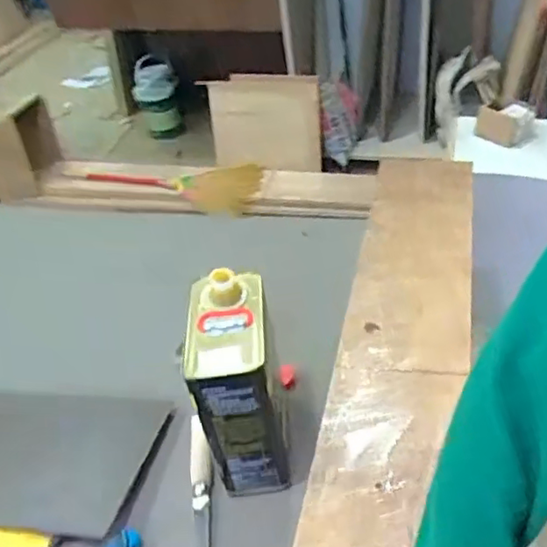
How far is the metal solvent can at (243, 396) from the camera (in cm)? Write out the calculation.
Edge pixels: (213, 269), (255, 494)
Real span ≈ 29.2 cm
Span in pixels = sqrt((255 - 213)^2 + (494 - 269)^2) = 229 px
Focal length ≈ 600 px
Depth = focal length * real span / span in pixels = 600 * 29.2 / 229 = 76.5 cm
